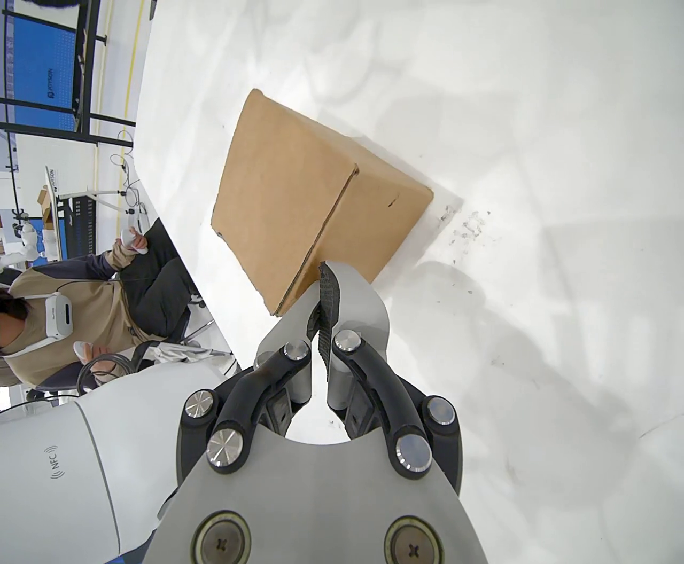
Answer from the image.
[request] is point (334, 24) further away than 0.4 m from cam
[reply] nope
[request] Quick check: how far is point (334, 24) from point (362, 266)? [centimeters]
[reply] 17.8 cm
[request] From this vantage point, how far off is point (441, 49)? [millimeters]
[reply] 130 mm
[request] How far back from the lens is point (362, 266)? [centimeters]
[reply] 15.2 cm
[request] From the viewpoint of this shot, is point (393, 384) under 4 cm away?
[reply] nope
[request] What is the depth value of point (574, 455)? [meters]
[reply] 0.111 m
